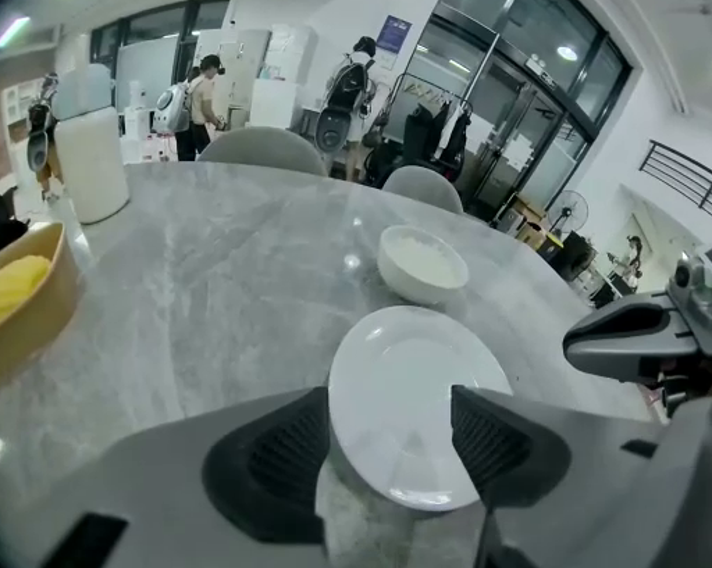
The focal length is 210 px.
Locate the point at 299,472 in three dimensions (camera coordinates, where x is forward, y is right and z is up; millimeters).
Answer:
(66, -25, -74)

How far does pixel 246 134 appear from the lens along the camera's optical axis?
380 mm

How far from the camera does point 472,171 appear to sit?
277.5cm

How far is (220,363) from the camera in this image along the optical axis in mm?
133

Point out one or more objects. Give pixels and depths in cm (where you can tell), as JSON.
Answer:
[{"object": "white bottle", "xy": [91, 157]}, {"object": "flat white plate", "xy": [406, 374], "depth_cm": 15.1}]

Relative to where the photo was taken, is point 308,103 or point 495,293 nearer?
point 495,293

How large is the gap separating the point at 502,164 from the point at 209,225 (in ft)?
12.950

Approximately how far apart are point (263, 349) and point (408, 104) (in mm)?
3215

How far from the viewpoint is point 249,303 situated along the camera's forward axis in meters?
0.172

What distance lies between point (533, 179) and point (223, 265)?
4.392 m

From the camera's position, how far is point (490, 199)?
301.7 cm

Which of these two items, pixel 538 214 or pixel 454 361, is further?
pixel 538 214

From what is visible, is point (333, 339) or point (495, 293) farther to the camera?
point (495, 293)

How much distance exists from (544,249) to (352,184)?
3797mm

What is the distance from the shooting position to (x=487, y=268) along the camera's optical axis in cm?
33.0

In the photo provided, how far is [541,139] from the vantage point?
7.196 ft

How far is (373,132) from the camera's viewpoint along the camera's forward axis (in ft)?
7.829

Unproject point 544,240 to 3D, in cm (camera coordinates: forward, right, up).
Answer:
(250.8, 298.2, 71.9)
